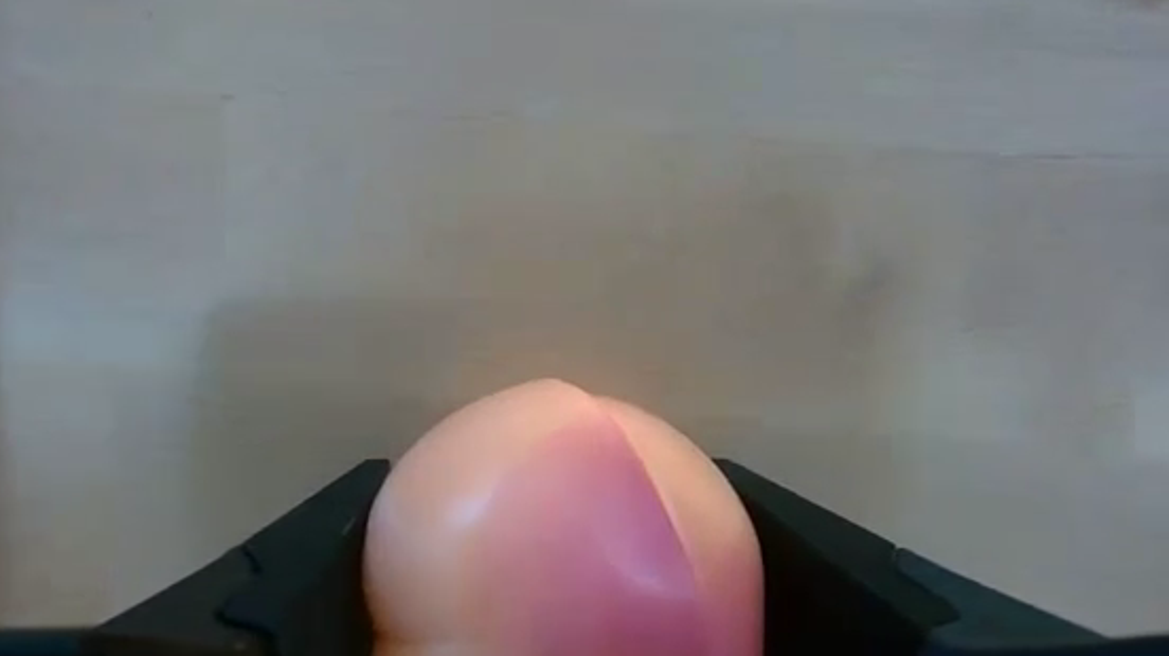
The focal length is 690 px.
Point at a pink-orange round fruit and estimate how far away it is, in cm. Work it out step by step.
Pixel: (564, 585)
Edge pixels: (367, 566), (759, 566)
Size in the image = 759 − 367 = 392 px
Actual size ≈ 4.5 cm
Depth = focal length × actual size / size in the image = 690 × 4.5 / 392 = 7.9 cm
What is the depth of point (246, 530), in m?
0.116
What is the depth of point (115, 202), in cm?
10.5
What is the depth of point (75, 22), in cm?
10.1
